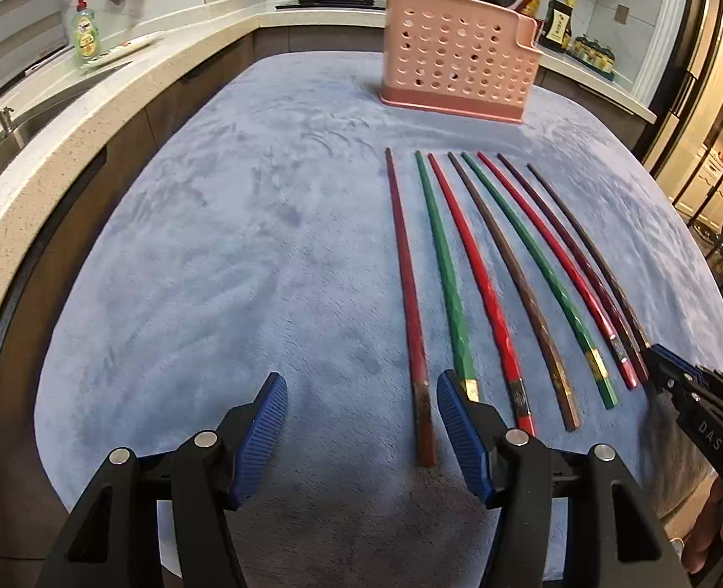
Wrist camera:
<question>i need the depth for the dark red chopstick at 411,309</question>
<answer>16.8cm</answer>
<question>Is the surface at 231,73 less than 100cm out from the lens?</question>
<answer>yes</answer>
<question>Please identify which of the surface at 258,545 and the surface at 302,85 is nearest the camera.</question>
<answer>the surface at 258,545</answer>
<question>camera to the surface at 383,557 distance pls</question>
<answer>10.0cm</answer>
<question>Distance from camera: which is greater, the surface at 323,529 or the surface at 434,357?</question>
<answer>the surface at 434,357</answer>
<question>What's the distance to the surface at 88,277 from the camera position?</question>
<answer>16.6cm</answer>
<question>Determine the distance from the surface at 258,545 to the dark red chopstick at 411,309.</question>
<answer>14.1cm</answer>
